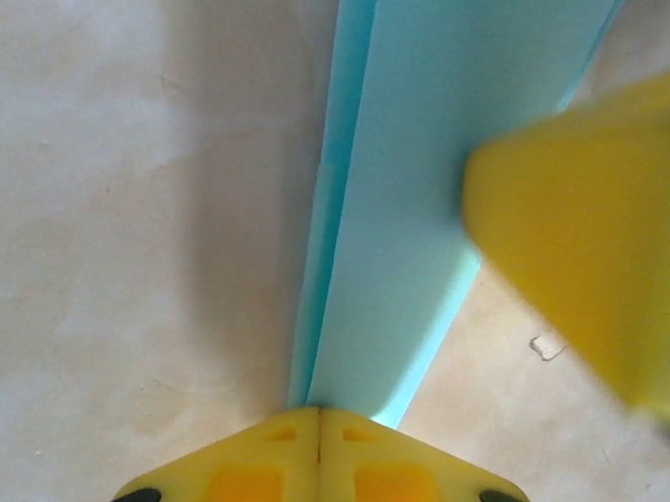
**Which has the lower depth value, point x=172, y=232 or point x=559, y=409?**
Point x=172, y=232.

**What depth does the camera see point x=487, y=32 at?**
0.09 m.

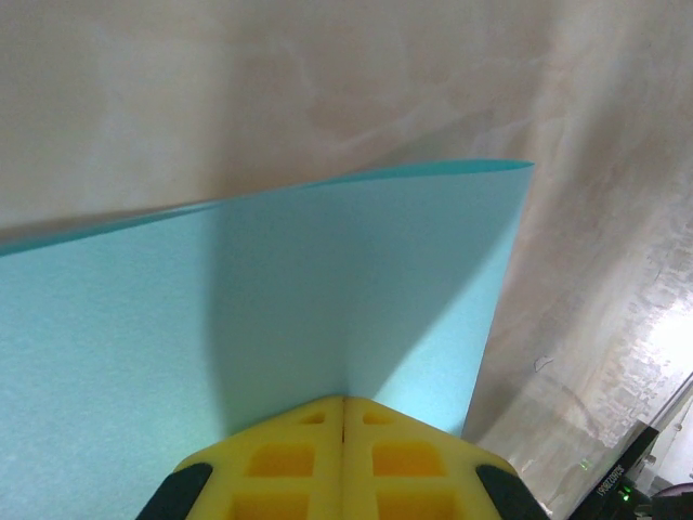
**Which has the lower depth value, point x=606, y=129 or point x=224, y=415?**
Point x=224, y=415.

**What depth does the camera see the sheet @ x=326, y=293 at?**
0.08 m.

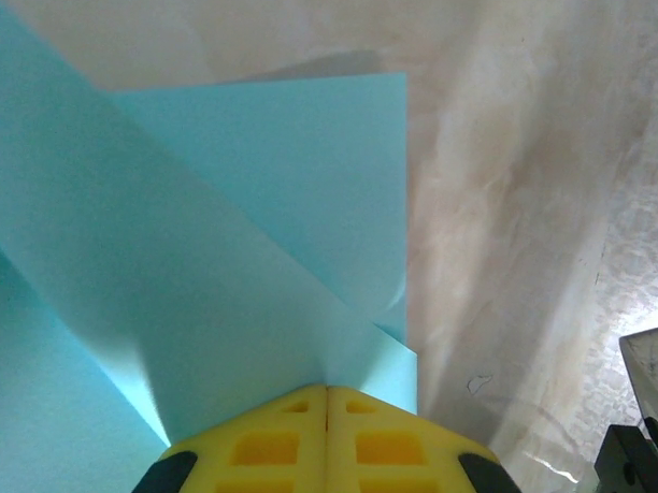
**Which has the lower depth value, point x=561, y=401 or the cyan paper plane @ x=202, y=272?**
The cyan paper plane @ x=202, y=272.

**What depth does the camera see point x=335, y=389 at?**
0.09 m.

